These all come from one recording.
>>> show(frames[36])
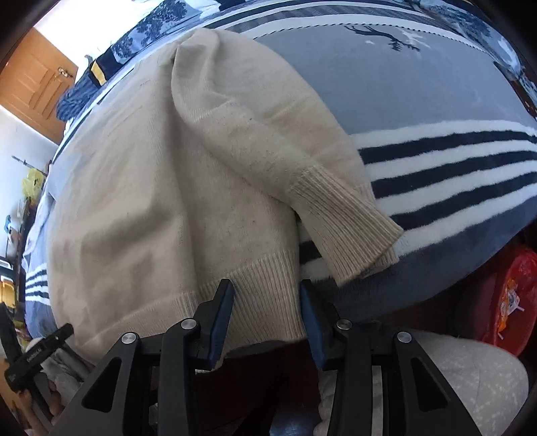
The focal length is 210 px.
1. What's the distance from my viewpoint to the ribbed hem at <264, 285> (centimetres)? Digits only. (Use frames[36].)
11.6
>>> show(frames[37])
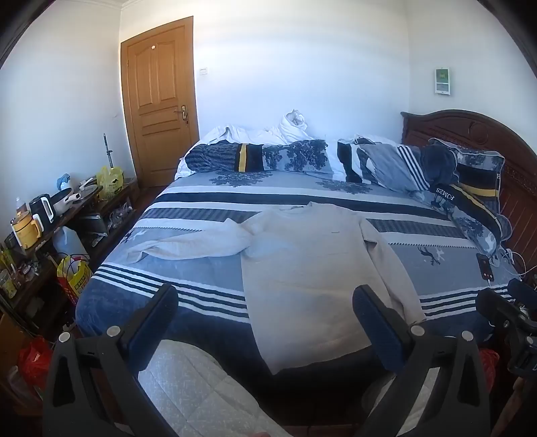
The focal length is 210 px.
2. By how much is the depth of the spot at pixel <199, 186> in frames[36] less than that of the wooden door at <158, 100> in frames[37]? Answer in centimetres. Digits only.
165.2
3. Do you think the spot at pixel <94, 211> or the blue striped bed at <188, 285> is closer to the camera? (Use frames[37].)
blue striped bed at <188, 285>
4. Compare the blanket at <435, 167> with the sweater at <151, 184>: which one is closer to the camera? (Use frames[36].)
blanket
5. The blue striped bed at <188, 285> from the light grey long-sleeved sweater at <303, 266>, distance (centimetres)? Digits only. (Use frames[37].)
32.5
